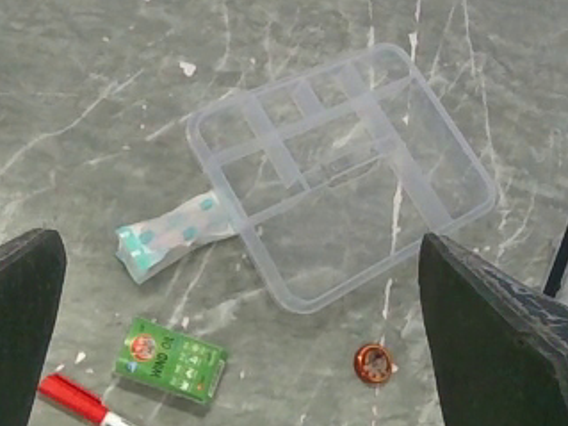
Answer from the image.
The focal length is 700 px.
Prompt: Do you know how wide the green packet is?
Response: roughly 3.2 cm

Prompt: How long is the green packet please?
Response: roughly 6.0 cm

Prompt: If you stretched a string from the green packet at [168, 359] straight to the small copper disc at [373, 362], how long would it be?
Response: roughly 14.1 cm

